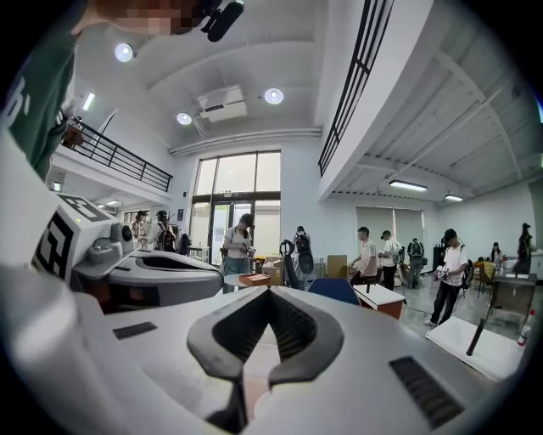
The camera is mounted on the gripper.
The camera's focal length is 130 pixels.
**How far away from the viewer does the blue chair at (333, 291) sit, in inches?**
33.3in

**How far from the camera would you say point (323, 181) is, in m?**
3.009m

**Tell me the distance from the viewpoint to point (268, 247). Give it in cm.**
396.6cm

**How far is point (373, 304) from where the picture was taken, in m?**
1.000m

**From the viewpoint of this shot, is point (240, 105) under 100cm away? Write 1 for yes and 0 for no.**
0

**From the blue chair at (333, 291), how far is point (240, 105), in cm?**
474.5cm

